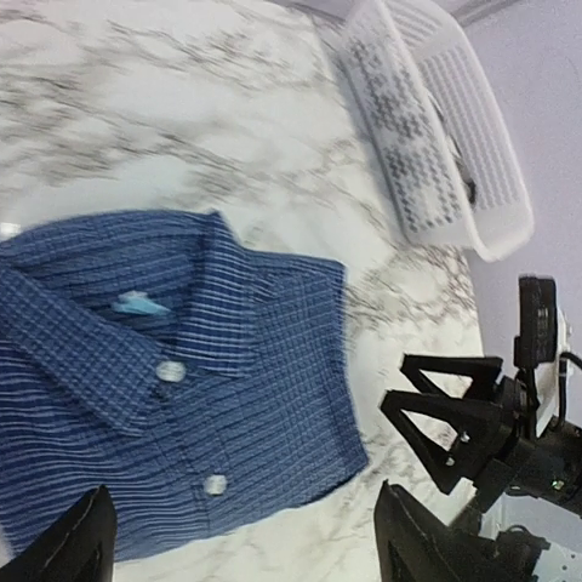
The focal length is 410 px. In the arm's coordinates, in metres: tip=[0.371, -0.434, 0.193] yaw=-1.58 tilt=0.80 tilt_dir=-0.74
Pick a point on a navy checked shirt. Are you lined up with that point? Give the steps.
Navy checked shirt: at (207, 409)
Where the gripper would land, going straight down: (104, 428)
Gap right in the picture ~ 0.067 m
Gap up in the picture ~ 0.006 m
Picture right, in the arm's axes = (cos(yaw), sin(yaw)) = (cos(-1.58), sin(-1.58)) = (-0.009, -1.000)
Picture up, in the arm's axes = (-sin(yaw), cos(yaw)) = (1.000, -0.009)
Move = gap right * picture right + gap up * picture up = 0.067 * (-0.009, -1.000) + 0.006 * (1.000, -0.009) = (0.005, -0.067) m
New position = tip + move = (0.371, -0.434) + (0.005, -0.067) = (0.376, -0.501) m
Distance to move = sqrt(0.005**2 + (-0.067)**2) = 0.067 m
Lined up (within 0.02 m)? 0.067 >= 0.02, so no
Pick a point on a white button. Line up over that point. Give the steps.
White button: at (216, 481)
Where the gripper would land, going straight down: (104, 428)
Gap right in the picture ~ 0.068 m
Gap up in the picture ~ -0.040 m
Picture right, in the arm's axes = (cos(yaw), sin(yaw)) = (cos(-1.58), sin(-1.58)) = (-0.009, -1.000)
Picture up, in the arm's axes = (-sin(yaw), cos(yaw)) = (1.000, -0.009)
Move = gap right * picture right + gap up * picture up = 0.068 * (-0.009, -1.000) + (-0.040) * (1.000, -0.009) = (-0.041, -0.068) m
New position = tip + move = (0.371, -0.434) + (-0.041, -0.068) = (0.330, -0.502) m
Distance to move = sqrt((-0.041)**2 + (-0.068)**2) = 0.079 m
Lined up to begin with (within 0.02 m)? 0.079 >= 0.02, so no
